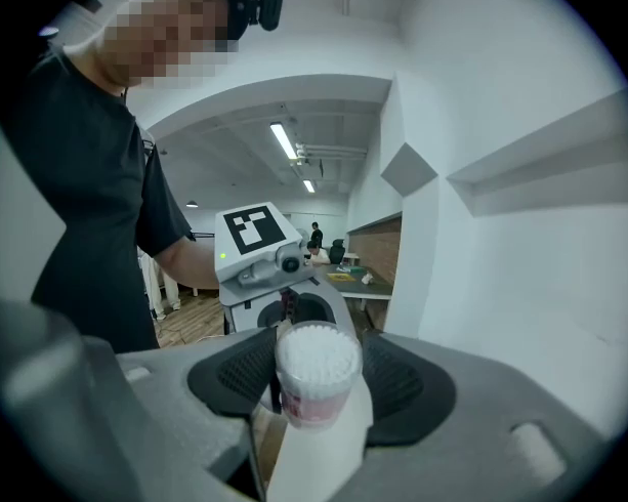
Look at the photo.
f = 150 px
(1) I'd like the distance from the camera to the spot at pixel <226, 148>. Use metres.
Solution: 3.274 metres
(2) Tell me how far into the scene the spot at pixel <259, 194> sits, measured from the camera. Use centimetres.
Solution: 579.9 centimetres
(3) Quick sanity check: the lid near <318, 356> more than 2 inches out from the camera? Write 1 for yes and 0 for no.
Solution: 1
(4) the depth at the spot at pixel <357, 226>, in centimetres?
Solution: 338.4 centimetres
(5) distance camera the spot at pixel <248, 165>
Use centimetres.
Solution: 438.5 centimetres
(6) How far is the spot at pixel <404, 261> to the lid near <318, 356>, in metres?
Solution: 0.920 metres
